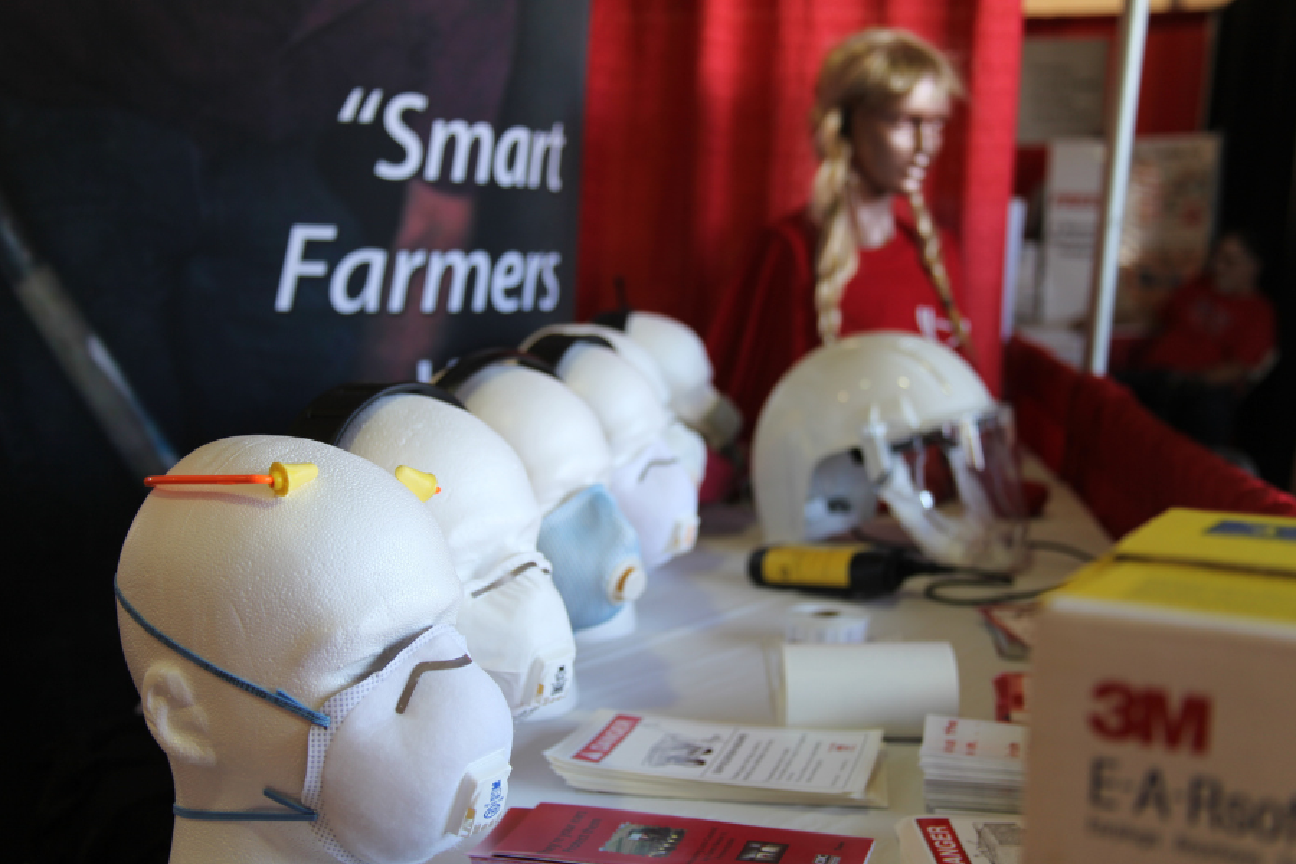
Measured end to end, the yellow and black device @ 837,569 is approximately 6.7 inches.
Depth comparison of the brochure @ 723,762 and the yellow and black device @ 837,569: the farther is the yellow and black device.
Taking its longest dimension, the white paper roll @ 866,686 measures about 5.0 inches.
